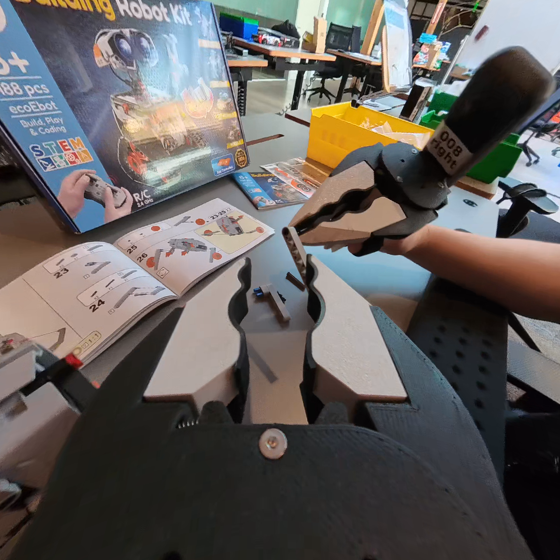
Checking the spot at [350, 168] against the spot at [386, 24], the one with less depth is the spot at [350, 168].
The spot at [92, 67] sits 253 millimeters from the camera.
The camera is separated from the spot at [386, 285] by 333 millimeters.
